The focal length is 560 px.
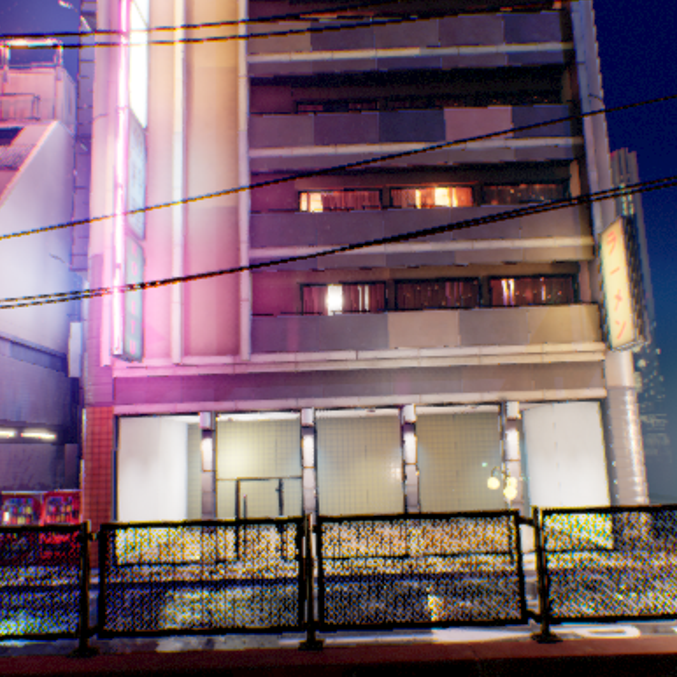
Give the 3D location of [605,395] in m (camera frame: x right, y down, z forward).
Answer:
(7.61, 1.65, 15.86)

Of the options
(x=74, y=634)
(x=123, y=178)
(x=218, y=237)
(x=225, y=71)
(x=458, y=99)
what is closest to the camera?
(x=74, y=634)

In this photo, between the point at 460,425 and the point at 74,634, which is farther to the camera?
the point at 460,425

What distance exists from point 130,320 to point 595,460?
13.9 metres

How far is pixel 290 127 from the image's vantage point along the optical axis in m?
17.5

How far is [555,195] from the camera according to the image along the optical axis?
1868cm

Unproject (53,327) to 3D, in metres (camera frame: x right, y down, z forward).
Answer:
(-11.16, -0.40, 22.10)

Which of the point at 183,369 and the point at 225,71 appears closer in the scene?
the point at 183,369

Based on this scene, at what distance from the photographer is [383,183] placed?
18.6 metres

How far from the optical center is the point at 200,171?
17.4 metres

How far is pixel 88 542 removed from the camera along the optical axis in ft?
18.7

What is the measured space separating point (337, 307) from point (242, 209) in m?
6.87

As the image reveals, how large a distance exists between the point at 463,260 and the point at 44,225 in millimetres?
16046

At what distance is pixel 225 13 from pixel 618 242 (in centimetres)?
1394

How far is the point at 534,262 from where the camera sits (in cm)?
1659

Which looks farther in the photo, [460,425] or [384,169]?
[460,425]

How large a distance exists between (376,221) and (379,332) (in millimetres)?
3339

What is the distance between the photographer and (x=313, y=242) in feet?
54.9

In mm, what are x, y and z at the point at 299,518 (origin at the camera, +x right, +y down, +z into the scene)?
(-419, 1930, 5899)

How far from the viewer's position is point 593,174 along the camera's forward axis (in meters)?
16.9

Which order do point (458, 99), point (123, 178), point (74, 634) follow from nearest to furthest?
point (74, 634) → point (123, 178) → point (458, 99)

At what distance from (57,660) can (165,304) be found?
40.2ft

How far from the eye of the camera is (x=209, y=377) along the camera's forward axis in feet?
53.1
